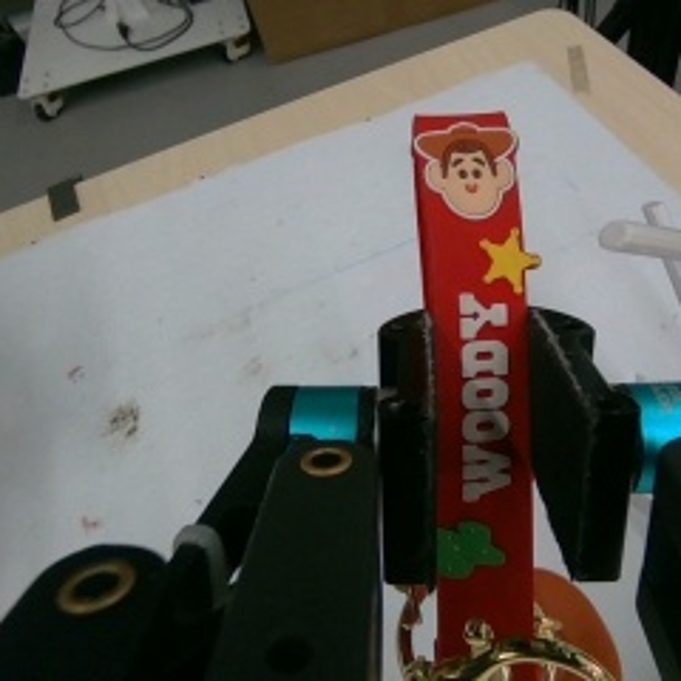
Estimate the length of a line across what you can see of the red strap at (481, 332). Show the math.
Real span ≈ 9.2 cm
Edges: (471, 118), (496, 636)
Span in the image = √((496 - 471)² + (636 - 118)²) = 519 px
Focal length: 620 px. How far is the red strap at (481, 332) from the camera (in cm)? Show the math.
Distance = focal length × real span / span in the image = 620 × 9.2 / 519 = 11.0 cm
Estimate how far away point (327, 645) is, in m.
0.046
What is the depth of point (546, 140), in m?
0.405
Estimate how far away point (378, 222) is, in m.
0.385
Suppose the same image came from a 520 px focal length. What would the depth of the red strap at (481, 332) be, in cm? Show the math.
Distance = focal length × real span / span in the image = 520 × 9.2 / 519 = 9.2 cm
